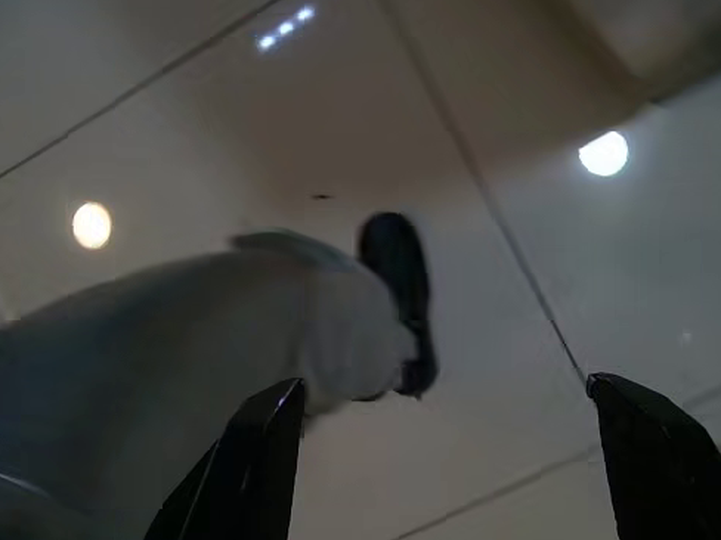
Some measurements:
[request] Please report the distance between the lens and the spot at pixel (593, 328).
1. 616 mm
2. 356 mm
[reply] 1.
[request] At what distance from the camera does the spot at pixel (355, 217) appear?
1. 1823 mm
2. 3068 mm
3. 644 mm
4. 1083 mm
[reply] 3.
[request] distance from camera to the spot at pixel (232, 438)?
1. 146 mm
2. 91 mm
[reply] 2.
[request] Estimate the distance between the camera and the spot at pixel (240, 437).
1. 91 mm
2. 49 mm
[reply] 1.
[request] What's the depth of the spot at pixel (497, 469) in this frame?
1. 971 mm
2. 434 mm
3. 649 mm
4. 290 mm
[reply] 3.
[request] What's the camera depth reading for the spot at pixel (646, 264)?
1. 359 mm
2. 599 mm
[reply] 2.
